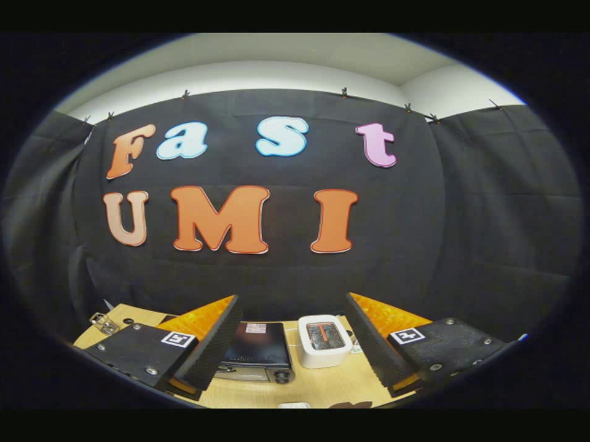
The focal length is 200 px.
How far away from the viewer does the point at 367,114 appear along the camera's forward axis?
75.6cm

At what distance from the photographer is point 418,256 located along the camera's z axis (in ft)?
2.690

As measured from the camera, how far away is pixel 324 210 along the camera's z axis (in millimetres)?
749

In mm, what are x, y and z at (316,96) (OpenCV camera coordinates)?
(97, -631, 722)

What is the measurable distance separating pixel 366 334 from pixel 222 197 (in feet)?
2.280

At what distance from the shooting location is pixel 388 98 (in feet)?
4.291

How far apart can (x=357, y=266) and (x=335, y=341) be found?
15.78 inches

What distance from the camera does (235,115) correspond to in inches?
26.79

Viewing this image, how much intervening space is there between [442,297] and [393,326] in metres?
1.111

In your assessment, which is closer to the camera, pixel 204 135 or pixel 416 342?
pixel 416 342

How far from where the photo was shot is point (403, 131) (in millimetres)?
786

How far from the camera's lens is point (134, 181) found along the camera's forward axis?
2.107 ft

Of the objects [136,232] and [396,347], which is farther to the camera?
[136,232]

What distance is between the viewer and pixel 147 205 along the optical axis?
0.662 metres

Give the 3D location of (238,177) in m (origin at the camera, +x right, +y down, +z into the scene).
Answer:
(-0.203, -0.182, 0.697)

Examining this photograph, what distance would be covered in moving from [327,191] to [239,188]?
32.6 centimetres

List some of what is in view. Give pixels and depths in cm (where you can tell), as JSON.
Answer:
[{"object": "white pop-up toaster", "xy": [324, 341], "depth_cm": 45.8}, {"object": "black toaster oven", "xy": [256, 352], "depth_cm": 36.3}, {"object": "small metal clip", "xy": [102, 322]}, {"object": "wooden table", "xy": [318, 388]}]
